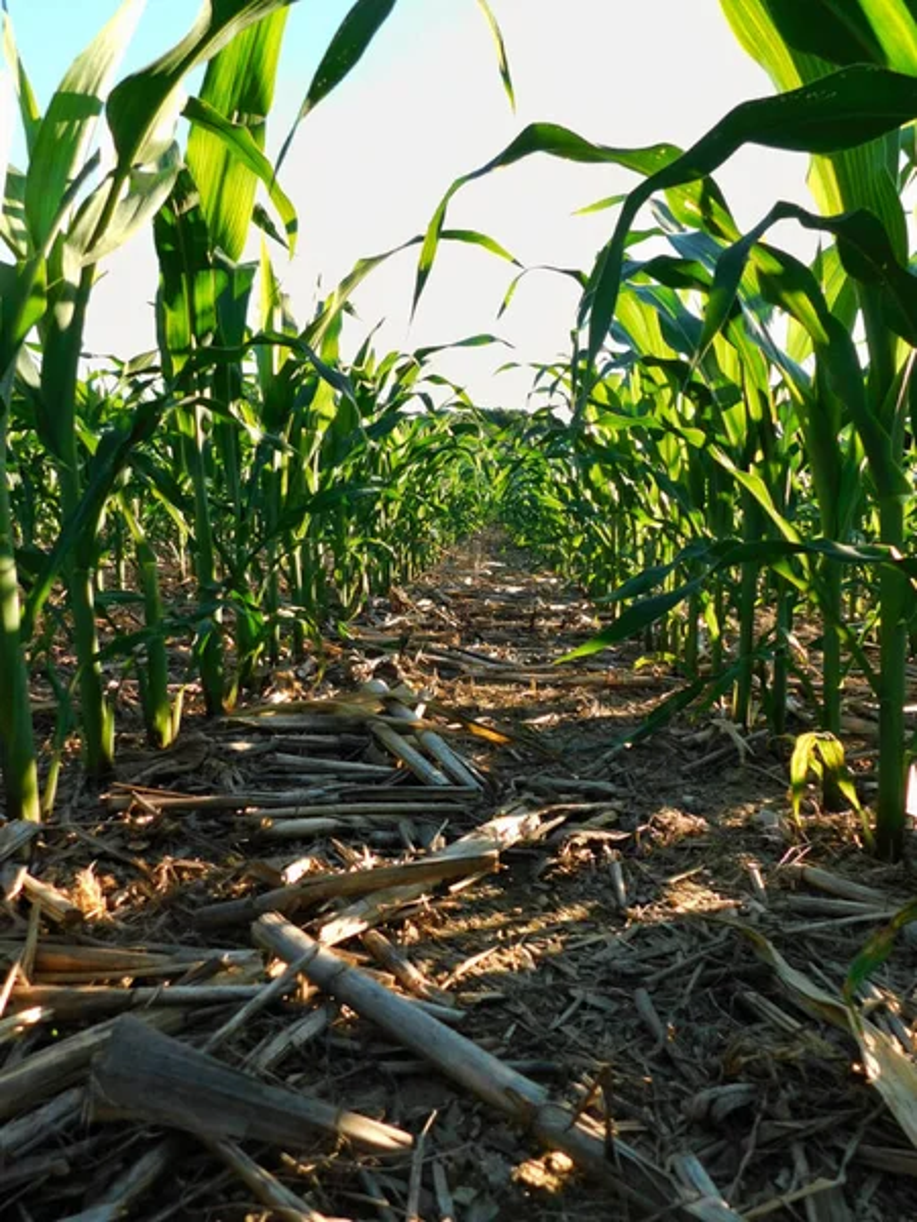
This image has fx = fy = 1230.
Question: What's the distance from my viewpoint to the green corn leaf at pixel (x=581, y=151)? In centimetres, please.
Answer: 125 centimetres

